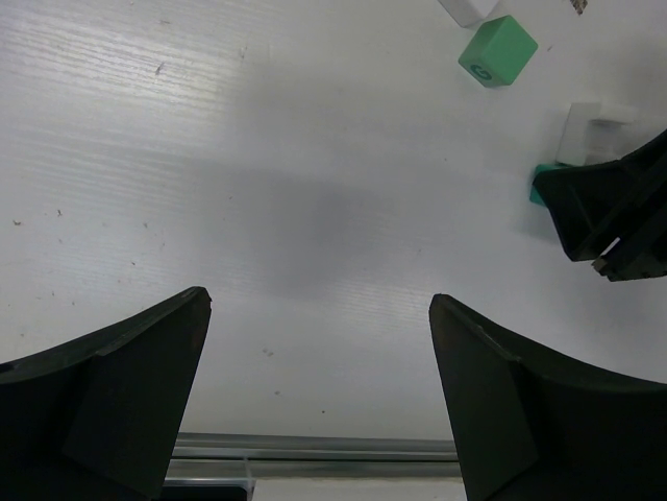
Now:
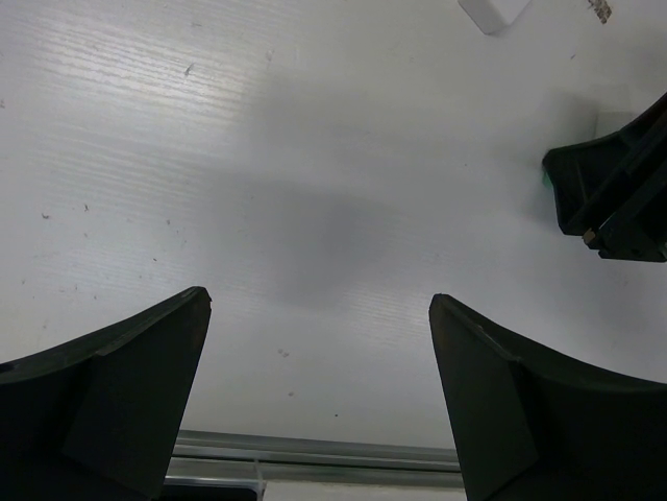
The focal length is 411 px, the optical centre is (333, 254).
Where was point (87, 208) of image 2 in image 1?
[60, 213]
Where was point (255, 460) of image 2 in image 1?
[244, 458]
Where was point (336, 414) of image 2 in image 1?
[323, 411]
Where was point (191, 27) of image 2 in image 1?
[160, 25]
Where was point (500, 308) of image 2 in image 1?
[484, 300]
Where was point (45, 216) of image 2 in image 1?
[17, 223]
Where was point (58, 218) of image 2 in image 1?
[31, 224]
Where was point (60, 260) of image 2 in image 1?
[36, 267]
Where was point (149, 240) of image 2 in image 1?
[127, 244]
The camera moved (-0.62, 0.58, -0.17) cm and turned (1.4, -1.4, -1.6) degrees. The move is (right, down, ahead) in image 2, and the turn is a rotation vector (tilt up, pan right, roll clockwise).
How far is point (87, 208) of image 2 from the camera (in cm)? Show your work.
Same point in image 1: (60, 213)
Lens distortion: small
With the camera's turn undone = (60, 213) rotated by (-1.4, 1.4, 1.6) degrees = (76, 216)
Parallax in x = 76 - 87 = -11 px
Pixels from centre = 76 - 333 = -257 px
Depth = (focal length × move right - pixels from centre × move ahead) / parallax = (411 × (-0.62) - (-257) × (-0.17)) / (-11) = (-254.82 - 43.69) / (-11) = -298.51 / (-11) = 27.1 cm
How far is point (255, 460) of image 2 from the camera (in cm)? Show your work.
Same point in image 1: (244, 458)
Lens distortion: small
With the camera's turn undone = (244, 458) rotated by (-1.4, 1.4, 1.6) degrees = (248, 467)
Parallax in x = 248 - 255 = -7 px, too small to triangulate
Depth by eye ≈ 36.1 cm
